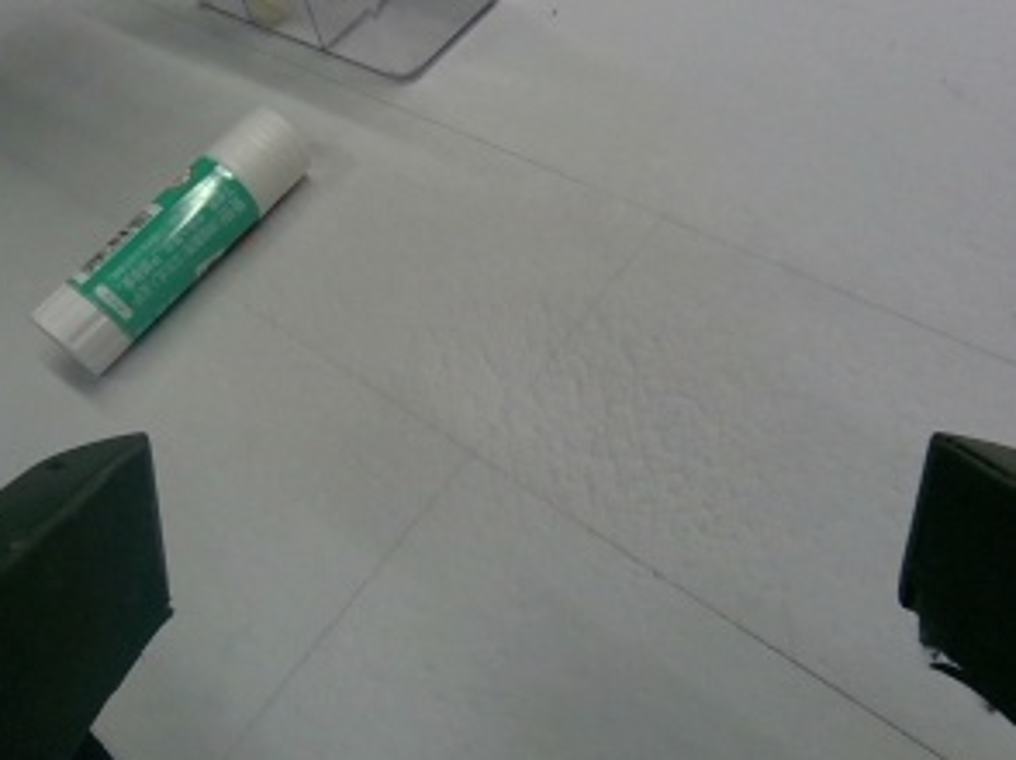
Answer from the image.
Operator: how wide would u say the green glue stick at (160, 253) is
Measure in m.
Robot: 0.023 m
